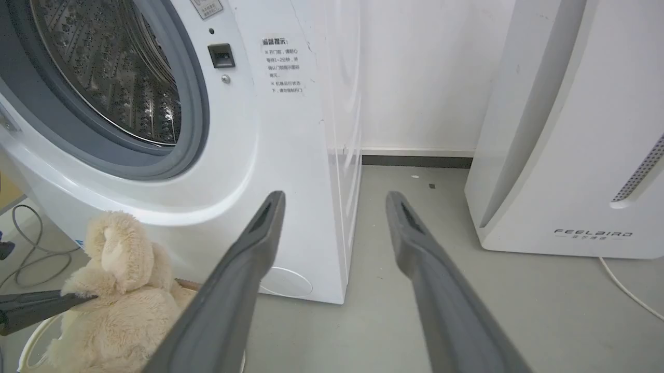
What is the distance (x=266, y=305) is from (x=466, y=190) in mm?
579

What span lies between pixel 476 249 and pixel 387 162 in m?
0.396

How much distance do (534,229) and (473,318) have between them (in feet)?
1.927

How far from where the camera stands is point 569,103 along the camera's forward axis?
33.8 centimetres

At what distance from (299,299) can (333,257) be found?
8.30 inches

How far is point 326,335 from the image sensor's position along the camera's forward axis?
488 millimetres

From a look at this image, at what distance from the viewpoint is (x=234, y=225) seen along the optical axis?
38.9cm

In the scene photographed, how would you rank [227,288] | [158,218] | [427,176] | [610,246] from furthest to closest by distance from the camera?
[427,176] > [610,246] > [158,218] > [227,288]

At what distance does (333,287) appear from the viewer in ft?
1.531

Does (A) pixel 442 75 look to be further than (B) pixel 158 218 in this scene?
Yes

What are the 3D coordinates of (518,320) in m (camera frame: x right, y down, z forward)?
(0.358, 0.262, 0.473)

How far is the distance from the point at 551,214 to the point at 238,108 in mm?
570

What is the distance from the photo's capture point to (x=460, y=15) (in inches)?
22.66

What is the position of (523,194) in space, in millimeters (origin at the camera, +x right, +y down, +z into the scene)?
(345, 19, 451)

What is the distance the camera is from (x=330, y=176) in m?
0.301

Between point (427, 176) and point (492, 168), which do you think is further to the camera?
point (427, 176)

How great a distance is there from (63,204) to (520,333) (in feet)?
2.886

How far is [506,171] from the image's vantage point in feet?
1.573

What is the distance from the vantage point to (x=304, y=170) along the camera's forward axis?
296mm

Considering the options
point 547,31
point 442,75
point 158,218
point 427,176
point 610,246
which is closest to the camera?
point 547,31

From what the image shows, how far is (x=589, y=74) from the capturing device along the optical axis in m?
0.312

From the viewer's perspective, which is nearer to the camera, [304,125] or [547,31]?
[304,125]

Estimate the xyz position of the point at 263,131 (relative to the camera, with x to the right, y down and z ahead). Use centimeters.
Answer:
(-7.2, -5.6, 27.2)
